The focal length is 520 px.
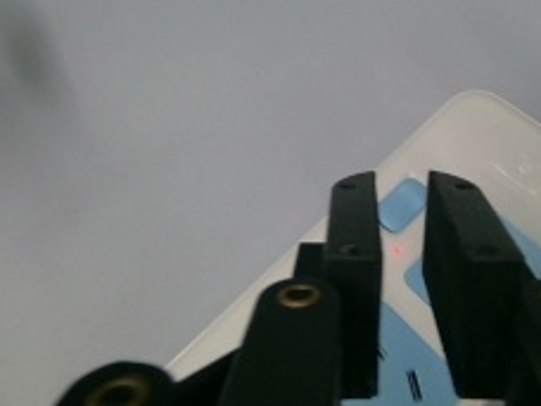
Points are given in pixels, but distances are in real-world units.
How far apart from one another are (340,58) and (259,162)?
0.059 meters

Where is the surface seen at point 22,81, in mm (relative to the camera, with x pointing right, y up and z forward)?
(-126, 63, 284)

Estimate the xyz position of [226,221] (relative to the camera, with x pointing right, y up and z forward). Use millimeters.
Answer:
(-16, -7, 209)

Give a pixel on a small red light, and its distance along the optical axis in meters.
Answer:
(397, 250), 0.151 meters

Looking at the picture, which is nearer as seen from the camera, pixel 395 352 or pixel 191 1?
pixel 395 352

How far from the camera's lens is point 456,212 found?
79 millimetres

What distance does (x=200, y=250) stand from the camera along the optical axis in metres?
0.208

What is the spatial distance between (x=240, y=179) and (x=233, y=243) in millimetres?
27

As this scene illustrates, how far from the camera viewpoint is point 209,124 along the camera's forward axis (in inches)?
9.13

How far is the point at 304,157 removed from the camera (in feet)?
0.684

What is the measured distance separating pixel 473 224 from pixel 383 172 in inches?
3.52

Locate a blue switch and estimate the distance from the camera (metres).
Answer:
(399, 207), 0.155 metres

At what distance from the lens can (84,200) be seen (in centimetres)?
23.7

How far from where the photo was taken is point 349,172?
0.653ft

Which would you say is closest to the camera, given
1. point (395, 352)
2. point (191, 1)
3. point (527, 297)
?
point (527, 297)

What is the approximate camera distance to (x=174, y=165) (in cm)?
22.9

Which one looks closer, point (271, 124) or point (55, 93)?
point (271, 124)

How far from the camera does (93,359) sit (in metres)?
0.205

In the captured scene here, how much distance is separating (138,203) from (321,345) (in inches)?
6.96
